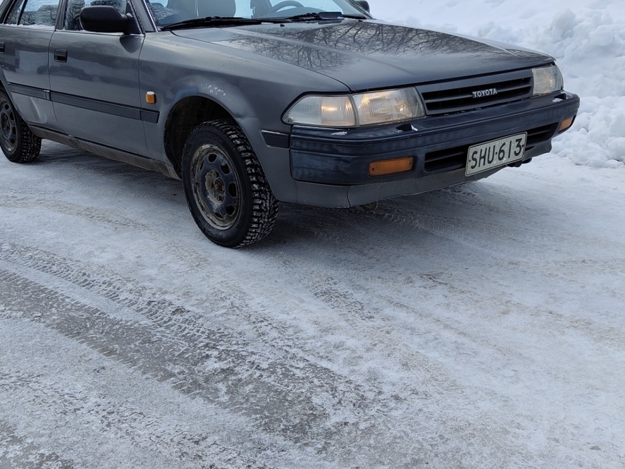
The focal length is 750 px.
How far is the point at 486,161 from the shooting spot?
137 inches

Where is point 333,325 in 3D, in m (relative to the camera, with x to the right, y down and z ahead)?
(0.08, 0.35, 2.97)

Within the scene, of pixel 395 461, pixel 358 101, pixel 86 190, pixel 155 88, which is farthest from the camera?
pixel 86 190

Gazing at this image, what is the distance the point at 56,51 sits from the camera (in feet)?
15.1

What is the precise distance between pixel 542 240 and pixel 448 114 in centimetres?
92

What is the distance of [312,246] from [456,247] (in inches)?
28.3

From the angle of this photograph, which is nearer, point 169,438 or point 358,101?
point 169,438

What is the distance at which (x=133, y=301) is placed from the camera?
319 cm

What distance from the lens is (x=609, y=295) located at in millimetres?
3186

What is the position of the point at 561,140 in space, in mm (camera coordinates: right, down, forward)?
(1818, -686, 5448)

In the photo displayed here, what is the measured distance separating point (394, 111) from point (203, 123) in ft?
3.35

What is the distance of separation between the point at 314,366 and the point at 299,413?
0.30m

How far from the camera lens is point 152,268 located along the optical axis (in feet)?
11.6

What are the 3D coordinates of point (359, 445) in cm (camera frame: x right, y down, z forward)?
(14, 61, 223)

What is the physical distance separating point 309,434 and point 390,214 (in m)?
2.10

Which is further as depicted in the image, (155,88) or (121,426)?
(155,88)

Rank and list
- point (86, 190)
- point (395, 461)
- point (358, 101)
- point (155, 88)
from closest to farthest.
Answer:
point (395, 461), point (358, 101), point (155, 88), point (86, 190)

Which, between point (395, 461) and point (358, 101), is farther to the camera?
point (358, 101)

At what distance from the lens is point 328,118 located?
314 centimetres

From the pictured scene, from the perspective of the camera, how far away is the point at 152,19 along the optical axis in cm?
400

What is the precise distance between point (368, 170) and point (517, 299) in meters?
0.82

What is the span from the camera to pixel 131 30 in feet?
13.1

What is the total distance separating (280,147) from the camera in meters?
3.27
